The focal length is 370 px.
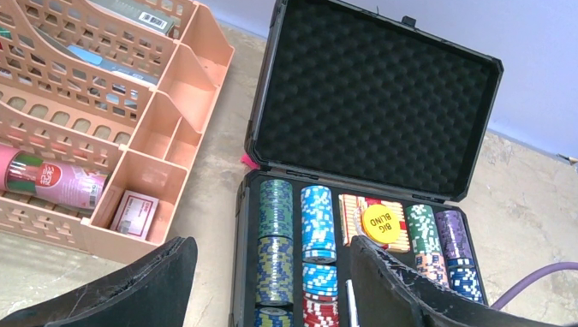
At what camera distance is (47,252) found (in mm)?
359

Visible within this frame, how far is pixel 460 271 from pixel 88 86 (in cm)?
49.4

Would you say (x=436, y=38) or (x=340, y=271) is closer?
(x=340, y=271)

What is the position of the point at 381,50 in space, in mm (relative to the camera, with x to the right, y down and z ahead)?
(118, -143, 476)

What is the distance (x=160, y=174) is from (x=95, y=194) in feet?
0.217

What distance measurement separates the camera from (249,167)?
0.496m

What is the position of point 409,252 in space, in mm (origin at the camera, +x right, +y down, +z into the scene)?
(151, 111, 453)

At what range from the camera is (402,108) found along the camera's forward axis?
0.505m

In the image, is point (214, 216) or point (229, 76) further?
point (229, 76)

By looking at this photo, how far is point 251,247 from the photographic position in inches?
15.32

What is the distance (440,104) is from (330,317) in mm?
331

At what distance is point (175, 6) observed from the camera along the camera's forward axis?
0.489 metres

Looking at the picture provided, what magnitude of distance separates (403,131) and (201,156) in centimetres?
27.6

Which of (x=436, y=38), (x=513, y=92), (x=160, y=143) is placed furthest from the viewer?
(x=513, y=92)

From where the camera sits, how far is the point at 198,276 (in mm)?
400

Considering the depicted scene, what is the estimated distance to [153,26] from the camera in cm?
48.0

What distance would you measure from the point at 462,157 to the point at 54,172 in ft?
1.707

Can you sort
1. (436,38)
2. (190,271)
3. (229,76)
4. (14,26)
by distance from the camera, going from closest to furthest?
(190,271), (14,26), (436,38), (229,76)

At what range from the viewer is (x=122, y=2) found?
1.573ft

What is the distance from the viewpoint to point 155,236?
39.4 cm

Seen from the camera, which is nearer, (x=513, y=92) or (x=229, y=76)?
(x=229, y=76)

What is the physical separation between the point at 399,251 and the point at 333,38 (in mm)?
273

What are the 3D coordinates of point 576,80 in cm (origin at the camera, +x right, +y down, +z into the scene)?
(52.8, -15.1, 67.4)
